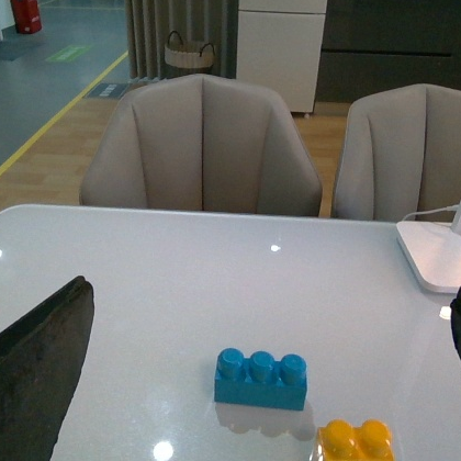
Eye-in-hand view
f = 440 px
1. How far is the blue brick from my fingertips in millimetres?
Around 378 mm, I'd say.
